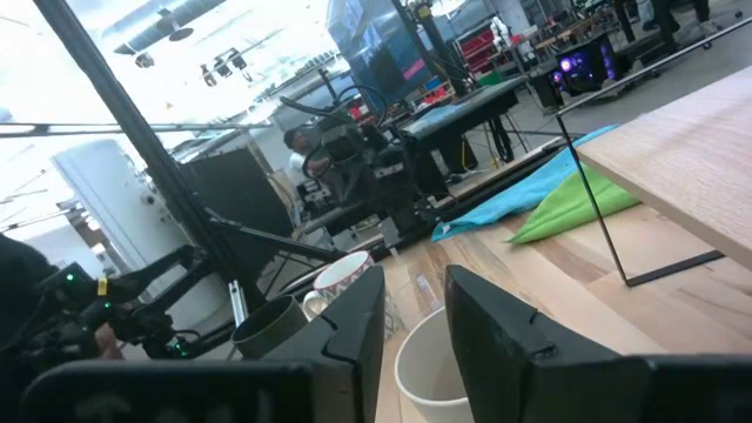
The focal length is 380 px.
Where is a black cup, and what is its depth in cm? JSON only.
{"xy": [275, 322], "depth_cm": 39.3}
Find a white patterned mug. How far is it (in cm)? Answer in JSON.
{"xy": [337, 276], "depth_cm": 48.6}
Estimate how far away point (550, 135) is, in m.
4.411
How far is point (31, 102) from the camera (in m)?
3.548
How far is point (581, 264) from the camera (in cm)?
42.8
